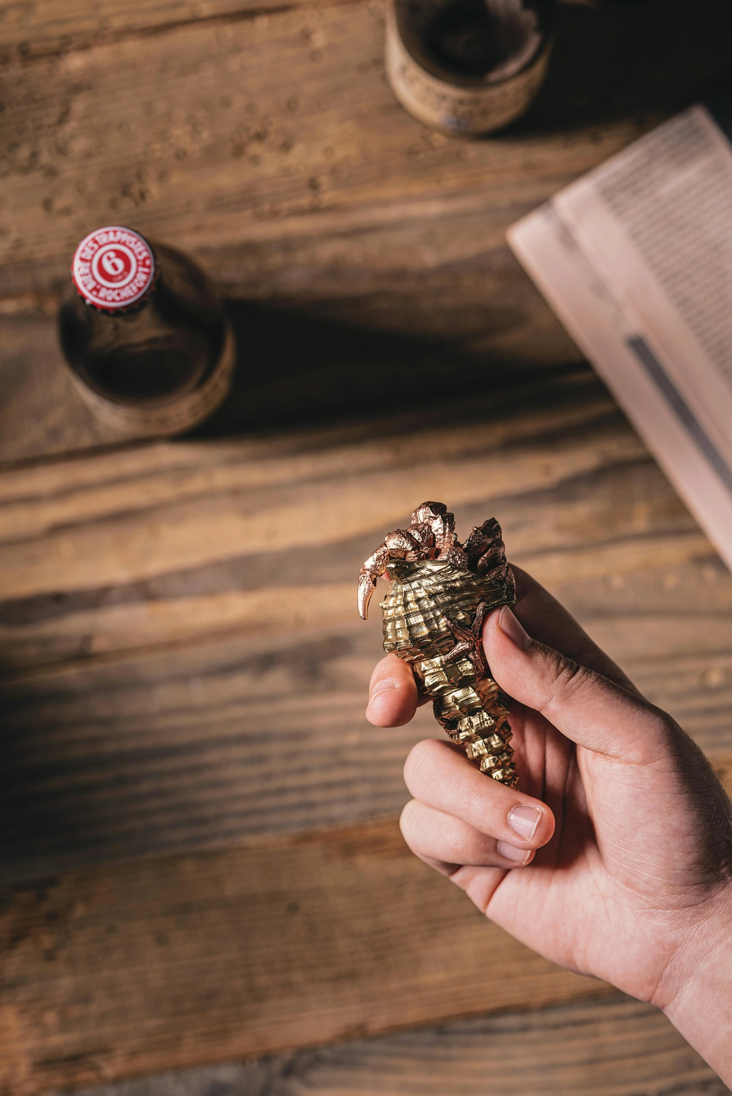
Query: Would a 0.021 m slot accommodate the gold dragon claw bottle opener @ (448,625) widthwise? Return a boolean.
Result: False
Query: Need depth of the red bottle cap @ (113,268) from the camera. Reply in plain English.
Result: Estimated at 0.375 m.
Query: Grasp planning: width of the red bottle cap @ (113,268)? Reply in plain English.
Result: Around 0.031 m across.
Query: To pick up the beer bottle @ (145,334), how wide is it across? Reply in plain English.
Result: Maybe 0.065 m.
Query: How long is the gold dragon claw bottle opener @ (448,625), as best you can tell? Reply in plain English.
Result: I'd say 0.095 m.
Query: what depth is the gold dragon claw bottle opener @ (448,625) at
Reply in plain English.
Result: Somewhere near 0.352 m.
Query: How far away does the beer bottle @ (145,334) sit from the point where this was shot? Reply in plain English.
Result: I'd say 0.417 m.
